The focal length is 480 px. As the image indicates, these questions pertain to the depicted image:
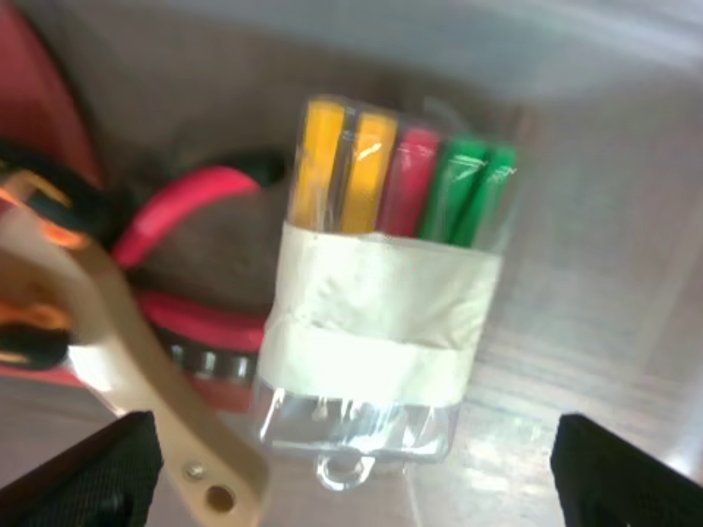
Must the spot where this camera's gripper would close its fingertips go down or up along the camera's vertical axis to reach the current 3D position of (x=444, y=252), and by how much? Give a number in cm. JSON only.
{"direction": "up", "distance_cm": 3.8}

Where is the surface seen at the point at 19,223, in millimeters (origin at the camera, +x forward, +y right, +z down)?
(145, -102, -12)

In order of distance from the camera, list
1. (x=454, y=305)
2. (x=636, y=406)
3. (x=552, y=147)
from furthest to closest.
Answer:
(x=636, y=406)
(x=552, y=147)
(x=454, y=305)

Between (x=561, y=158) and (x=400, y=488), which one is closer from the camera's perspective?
(x=561, y=158)

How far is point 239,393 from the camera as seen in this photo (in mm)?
181

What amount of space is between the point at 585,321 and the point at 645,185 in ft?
0.182

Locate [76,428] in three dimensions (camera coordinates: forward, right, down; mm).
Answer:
(202, -118, 71)

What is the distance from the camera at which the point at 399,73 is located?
0.158m

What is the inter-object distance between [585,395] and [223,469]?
146 mm

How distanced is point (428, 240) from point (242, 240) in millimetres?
74

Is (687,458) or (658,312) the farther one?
(687,458)

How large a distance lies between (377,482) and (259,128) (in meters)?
0.159

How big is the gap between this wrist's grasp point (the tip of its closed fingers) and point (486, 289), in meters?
0.068

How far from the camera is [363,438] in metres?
0.151

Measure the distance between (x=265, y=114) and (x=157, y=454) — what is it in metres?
0.113

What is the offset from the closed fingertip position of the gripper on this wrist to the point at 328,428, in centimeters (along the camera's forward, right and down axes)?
(5.3, -0.7, 1.7)

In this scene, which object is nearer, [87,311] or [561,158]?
[87,311]

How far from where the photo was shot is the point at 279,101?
0.530ft

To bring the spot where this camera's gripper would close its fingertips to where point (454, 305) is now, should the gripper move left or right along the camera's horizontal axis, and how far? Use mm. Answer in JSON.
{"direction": "right", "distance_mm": 31}

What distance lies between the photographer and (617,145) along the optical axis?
6.56 inches

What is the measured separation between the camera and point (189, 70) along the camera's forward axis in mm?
159

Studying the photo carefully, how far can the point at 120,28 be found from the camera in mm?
155

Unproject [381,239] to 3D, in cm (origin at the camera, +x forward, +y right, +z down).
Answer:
(13.4, 0.8, -0.7)

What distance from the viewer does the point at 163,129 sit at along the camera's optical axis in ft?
0.541

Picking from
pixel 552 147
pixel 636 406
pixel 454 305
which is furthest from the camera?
pixel 636 406

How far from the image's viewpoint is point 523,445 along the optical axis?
8.09 inches

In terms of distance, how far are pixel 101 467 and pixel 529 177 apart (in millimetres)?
154
